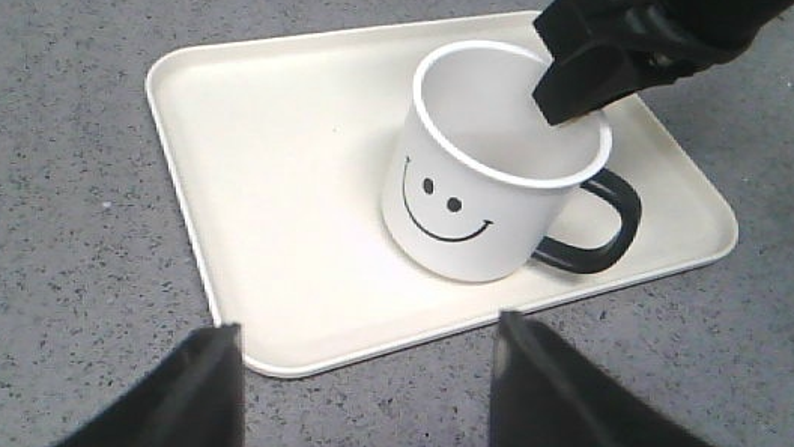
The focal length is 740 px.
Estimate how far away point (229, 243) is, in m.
0.363
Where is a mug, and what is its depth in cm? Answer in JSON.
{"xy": [480, 178], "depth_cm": 31.2}
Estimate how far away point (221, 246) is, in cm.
36.1
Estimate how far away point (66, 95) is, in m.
0.409
